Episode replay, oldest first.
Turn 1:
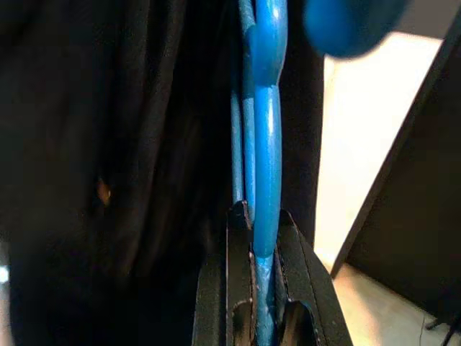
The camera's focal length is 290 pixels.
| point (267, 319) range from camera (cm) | 7.1 |
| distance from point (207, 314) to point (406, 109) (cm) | 105.1 |
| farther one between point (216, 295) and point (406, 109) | point (406, 109) |
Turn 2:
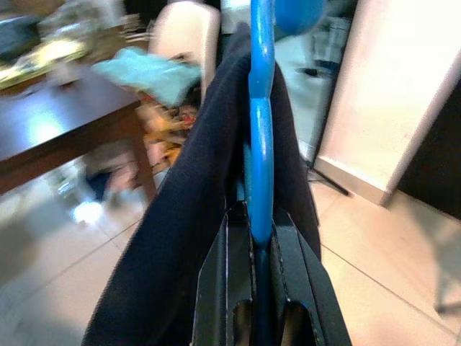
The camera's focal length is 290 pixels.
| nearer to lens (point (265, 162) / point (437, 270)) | point (265, 162) |
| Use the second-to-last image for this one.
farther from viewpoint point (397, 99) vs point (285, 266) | point (397, 99) |
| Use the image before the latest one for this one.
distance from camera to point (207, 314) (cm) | 6.6 |
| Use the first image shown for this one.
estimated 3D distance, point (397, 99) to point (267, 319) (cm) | 104.1 |
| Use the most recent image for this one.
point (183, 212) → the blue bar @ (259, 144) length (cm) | 3.5 |
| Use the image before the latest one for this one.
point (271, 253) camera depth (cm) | 7.5 |
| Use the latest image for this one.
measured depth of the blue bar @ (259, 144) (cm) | 8.1 |
